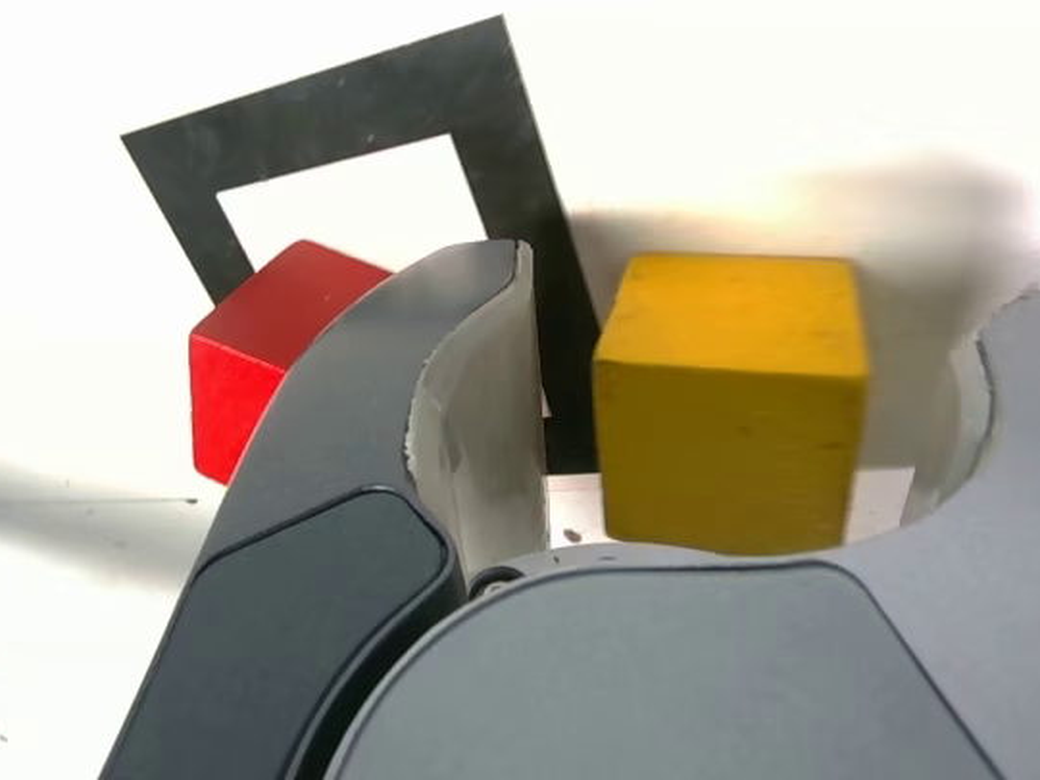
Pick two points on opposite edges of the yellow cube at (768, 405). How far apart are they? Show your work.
Physical span ≈ 3.9 cm
Opposite edges: (595, 399), (866, 409)
Span in pixels = √((866 − 595)² + (409 − 399)²) = 271 px
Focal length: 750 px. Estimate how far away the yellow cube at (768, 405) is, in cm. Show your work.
Depth = focal length × physical span ÷ span in pixels = 750 × 3.9 ÷ 271 = 10.8 cm
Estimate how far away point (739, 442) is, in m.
0.11
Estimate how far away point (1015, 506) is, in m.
0.06
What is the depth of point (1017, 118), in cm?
11.7
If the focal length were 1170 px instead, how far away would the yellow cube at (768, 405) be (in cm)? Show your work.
Depth = focal length × physical span ÷ span in pixels = 1170 × 3.9 ÷ 271 = 16.8 cm
